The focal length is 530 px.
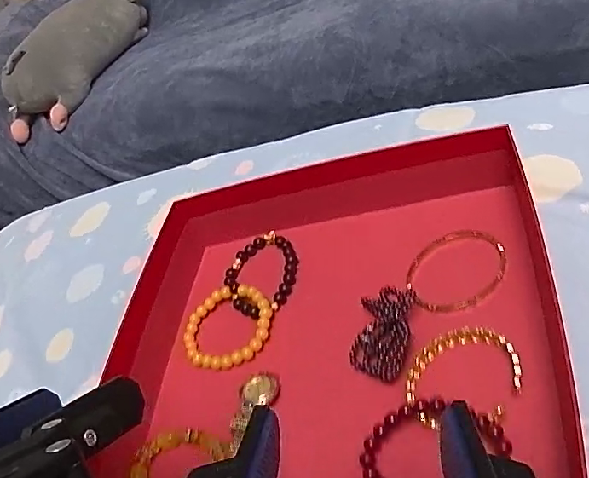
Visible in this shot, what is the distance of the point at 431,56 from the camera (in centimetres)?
78.0

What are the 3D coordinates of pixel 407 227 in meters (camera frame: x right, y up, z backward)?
(0.073, 0.008, -0.338)

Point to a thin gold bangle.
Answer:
[456,270]

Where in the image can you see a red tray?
(540, 316)

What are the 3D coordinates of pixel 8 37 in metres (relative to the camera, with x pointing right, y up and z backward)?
(-0.792, 0.562, -1.219)

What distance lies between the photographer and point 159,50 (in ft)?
3.538

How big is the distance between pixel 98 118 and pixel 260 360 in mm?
881

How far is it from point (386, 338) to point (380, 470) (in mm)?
76

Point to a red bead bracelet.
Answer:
(422, 450)

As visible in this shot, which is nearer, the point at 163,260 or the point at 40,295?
the point at 163,260

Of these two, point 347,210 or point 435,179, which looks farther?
point 347,210

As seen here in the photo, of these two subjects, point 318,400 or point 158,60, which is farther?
point 158,60

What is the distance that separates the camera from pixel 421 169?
333 millimetres

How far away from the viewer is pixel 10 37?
1.222 meters

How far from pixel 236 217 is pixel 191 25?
92.4 cm

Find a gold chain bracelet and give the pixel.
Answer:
(468, 362)

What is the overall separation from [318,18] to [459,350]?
0.762 metres

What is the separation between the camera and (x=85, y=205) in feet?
1.926

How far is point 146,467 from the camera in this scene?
10.96 inches

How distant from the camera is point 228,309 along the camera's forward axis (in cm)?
35.1

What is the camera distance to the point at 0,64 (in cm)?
114.7
